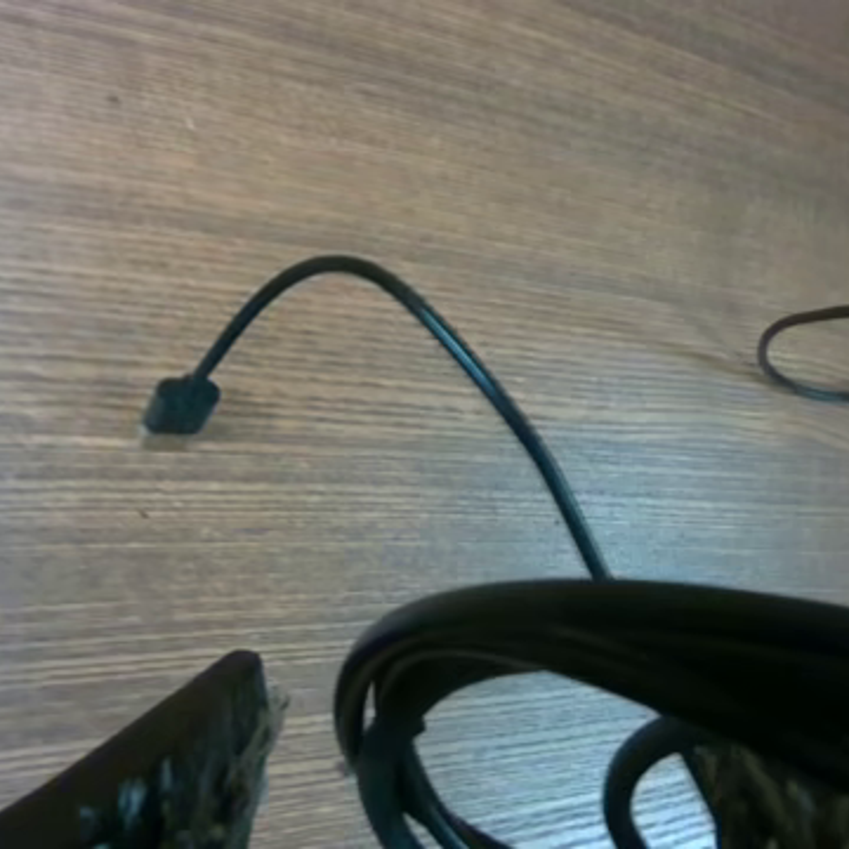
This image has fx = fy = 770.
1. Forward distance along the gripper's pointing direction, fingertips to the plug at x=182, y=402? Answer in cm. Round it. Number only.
11
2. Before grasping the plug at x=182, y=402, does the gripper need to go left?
yes
